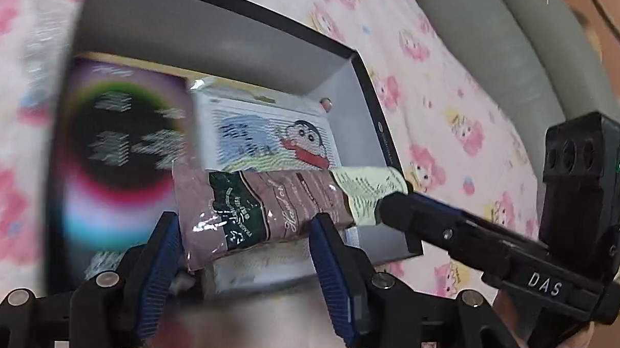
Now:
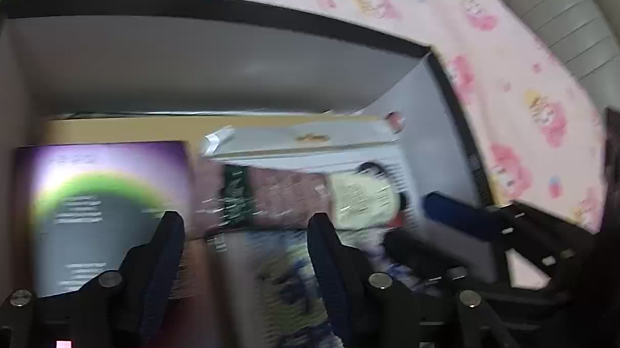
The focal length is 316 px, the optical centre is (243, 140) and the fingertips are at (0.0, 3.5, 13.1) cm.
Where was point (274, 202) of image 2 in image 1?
[237, 128]
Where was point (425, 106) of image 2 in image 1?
[349, 93]
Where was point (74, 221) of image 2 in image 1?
[108, 108]
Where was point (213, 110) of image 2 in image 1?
[195, 70]
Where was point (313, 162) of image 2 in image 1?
[264, 112]
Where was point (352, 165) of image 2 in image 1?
[291, 120]
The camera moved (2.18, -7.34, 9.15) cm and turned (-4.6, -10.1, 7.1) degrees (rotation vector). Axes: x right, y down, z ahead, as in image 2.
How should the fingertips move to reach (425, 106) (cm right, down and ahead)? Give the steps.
Same point in image 1: (349, 93)
Lens distortion: large, but it mostly cancels out here
Without the rotation = (349, 93) rotated by (4.6, 10.1, -7.1) degrees = (409, 44)
Disparity in y = 44 - 106 = -62 px
Pixels from centre = 44 - 140 = -96 px
Depth = (focal length * move down - pixels from centre * move ahead) / disparity = (316 * (-7.34) - (-96) * 9.15) / (-62) = (-2319.44 - (-878.4)) / (-62) = -1441.04 / (-62) = 23.2 cm
Right of the camera ≈ 15.2 cm
Down from the camera ≈ -2.9 cm
Offset = (right, down, depth) - fingertips = (15.2, -2.9, 23.2) - (0.0, 3.5, 13.1) = (15.2, -6.4, 10.1) cm
Would closing now pinch that exact spot? no
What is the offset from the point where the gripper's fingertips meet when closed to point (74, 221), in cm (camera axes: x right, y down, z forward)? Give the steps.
Same point in image 1: (108, 108)
Lens distortion: too large to triangulate
Estimated depth ≈ 14.0 cm
Right of the camera ≈ -8.6 cm
Down from the camera ≈ 4.2 cm
Offset = (right, down, depth) - fingertips = (-8.6, 4.2, 14.0) - (0.0, 3.5, 13.1) = (-8.6, 0.7, 0.9) cm
Would closing now pinch that exact spot? no
